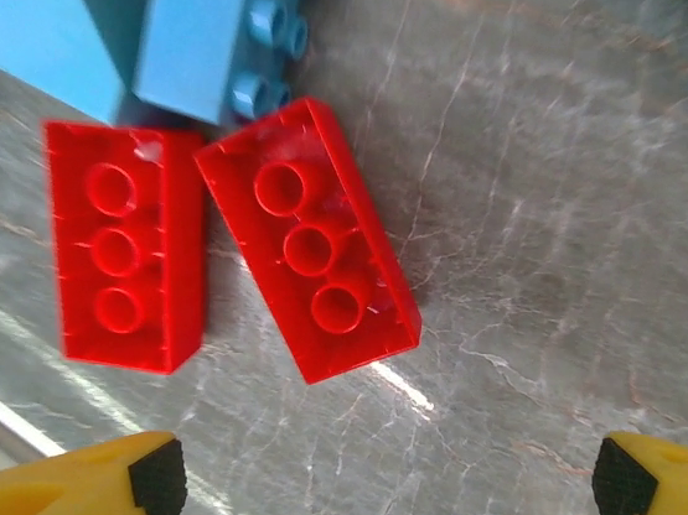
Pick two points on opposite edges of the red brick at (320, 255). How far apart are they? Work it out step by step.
True size ≈ 6.3 cm
Opposite edges: (258, 123), (371, 362)
Size in the image = √((371 - 258)² + (362 - 123)²) = 264 px
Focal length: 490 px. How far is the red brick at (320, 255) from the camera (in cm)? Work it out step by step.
Depth = focal length · true size / size in the image = 490 · 6.3 / 264 = 11.7 cm
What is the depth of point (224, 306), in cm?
14.8
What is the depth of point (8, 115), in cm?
14.1
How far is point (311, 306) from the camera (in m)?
0.121
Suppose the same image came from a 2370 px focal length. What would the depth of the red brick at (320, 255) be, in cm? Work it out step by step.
Depth = focal length · true size / size in the image = 2370 · 6.3 / 264 = 56.6 cm
